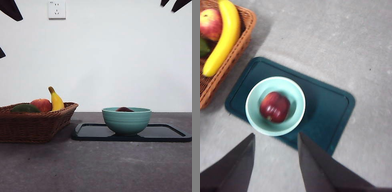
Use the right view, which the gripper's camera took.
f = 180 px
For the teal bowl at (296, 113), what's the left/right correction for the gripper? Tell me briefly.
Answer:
Just about 1.7 inches to the right.
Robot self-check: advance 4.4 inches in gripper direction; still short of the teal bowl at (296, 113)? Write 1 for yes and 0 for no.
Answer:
1
